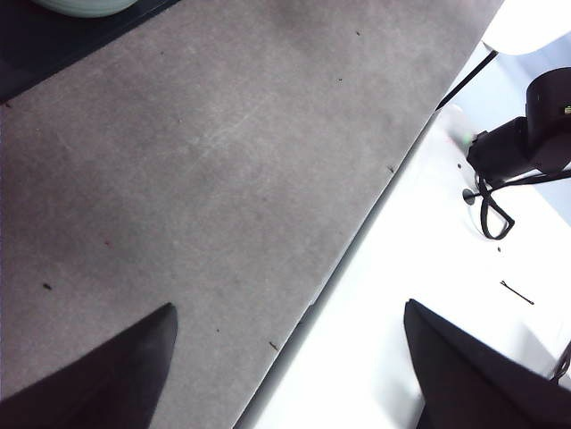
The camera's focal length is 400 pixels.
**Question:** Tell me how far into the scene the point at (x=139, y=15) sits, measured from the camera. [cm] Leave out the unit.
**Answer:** 32.4

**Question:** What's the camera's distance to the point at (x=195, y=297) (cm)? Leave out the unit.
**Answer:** 29.0

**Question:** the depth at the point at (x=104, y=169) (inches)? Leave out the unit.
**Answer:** 11.1

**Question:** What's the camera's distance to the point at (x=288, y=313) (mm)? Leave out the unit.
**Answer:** 320

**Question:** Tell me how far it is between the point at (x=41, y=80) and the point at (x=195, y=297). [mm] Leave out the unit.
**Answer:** 183

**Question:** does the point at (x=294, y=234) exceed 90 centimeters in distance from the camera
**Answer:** No.

